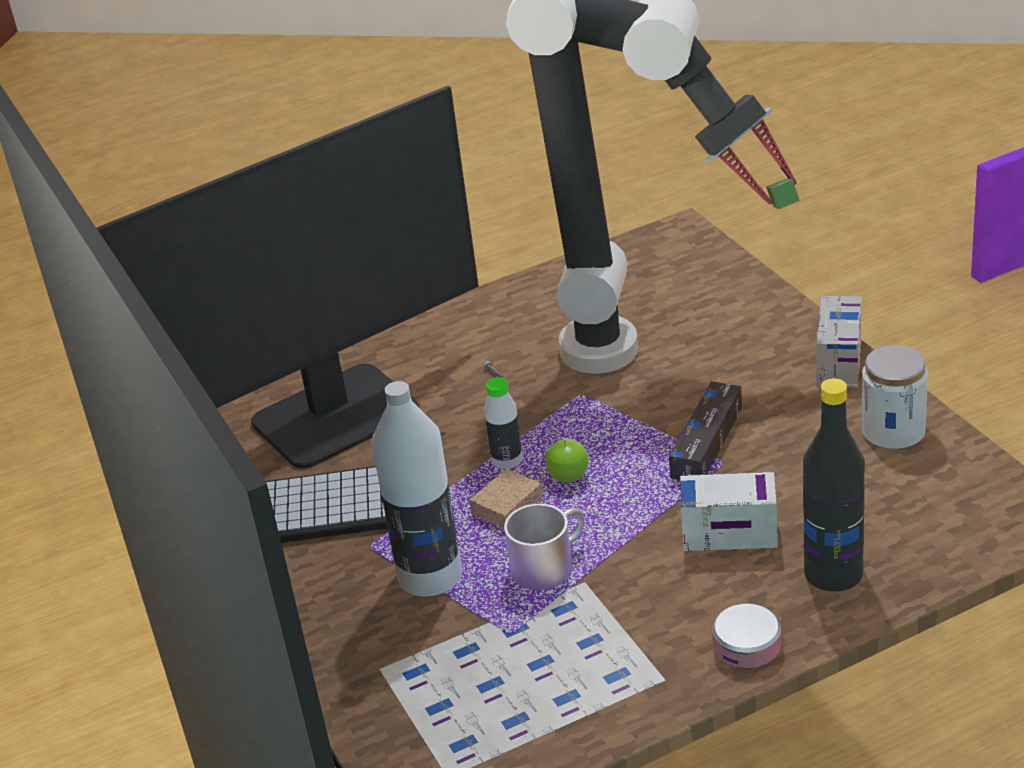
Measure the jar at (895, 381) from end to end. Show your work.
True size ≈ 14.4 cm
Edges: (895, 345), (895, 448)
Size in pixels = 448 - 345 = 103 px
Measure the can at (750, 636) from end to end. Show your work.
True size ≈ 8.2 cm
Edges: (713, 636), (780, 636)
Size in pixels = 780 - 713 = 67 px
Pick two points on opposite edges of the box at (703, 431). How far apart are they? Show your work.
True size ≈ 5.7 cm
Edges: (688, 423), (723, 442)
Size in pixels = sqrt((723 - 688)^2 + (442 - 423)^2) = 40 px
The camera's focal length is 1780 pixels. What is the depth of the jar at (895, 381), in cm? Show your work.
Distance = focal length * true size / size in pixels = 1780 * 14.4 / 103 = 248.9 cm
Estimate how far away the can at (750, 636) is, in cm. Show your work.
Distance = focal length * true size / size in pixels = 1780 * 8.2 / 67 = 217.9 cm
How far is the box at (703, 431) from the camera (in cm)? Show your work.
Distance = focal length * true size / size in pixels = 1780 * 5.7 / 40 = 253.7 cm
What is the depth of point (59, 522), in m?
4.014
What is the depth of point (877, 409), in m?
2.465
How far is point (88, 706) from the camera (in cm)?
353.2
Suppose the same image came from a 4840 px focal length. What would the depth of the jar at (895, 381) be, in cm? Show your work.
Distance = focal length * true size / size in pixels = 4840 * 14.4 / 103 = 676.7 cm
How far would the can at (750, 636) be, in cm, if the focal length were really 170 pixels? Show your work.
Distance = focal length * true size / size in pixels = 170 * 8.2 / 67 = 20.8 cm
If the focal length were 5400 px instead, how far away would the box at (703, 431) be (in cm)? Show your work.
Distance = focal length * true size / size in pixels = 5400 * 5.7 / 40 = 769.5 cm
